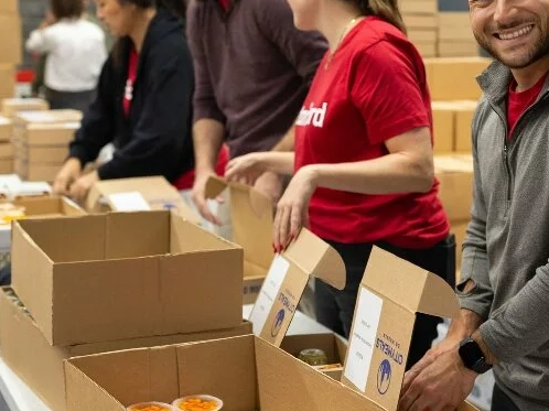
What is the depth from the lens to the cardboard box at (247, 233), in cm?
285.7
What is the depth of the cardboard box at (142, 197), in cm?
303.9
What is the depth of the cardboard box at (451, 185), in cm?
363.9
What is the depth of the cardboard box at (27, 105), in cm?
493.0
